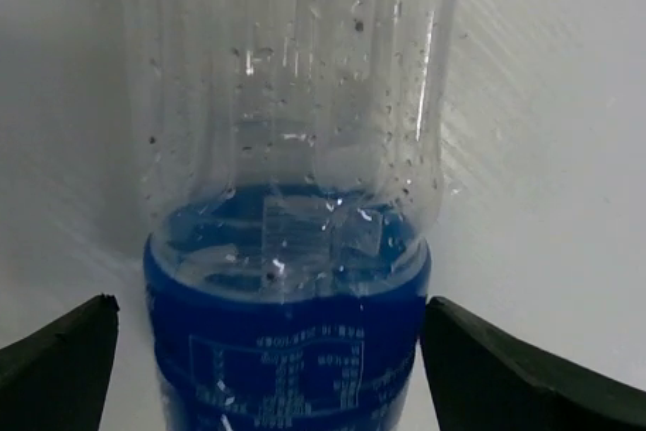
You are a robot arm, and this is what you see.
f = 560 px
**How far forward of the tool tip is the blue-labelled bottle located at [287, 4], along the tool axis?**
49 millimeters

